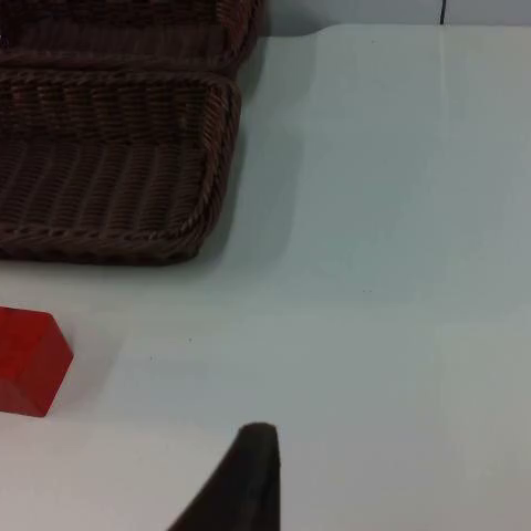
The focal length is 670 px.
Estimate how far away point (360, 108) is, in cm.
63.0
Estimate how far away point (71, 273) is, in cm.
50.9
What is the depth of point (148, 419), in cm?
42.9
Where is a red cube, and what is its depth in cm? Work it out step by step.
Pixel: (11, 360)
Edges: (6, 411), (20, 309)
Span in the image = √((20 − 6)² + (411 − 309)²) = 103 px
Physical span ≈ 6.6 cm
Distance from the camera = focal length × physical span ÷ span in the image = 670 × 6.6 ÷ 103 = 42.9 cm
